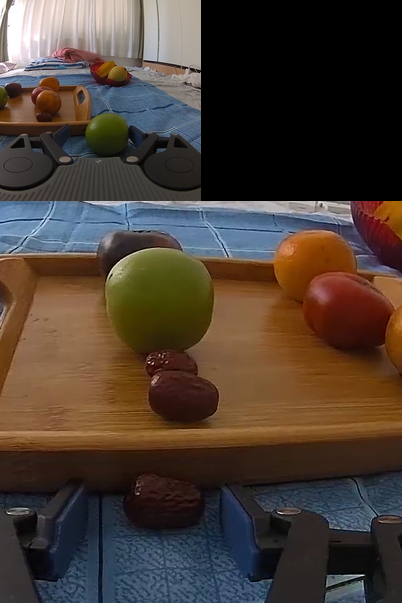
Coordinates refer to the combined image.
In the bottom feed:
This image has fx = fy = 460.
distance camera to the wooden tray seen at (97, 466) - 16.2 centimeters
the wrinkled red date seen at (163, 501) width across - 1.9 centimeters
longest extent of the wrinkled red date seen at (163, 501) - 2.8 centimeters
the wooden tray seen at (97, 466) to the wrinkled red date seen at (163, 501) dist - 2.7 centimeters
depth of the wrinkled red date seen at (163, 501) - 15.4 centimeters
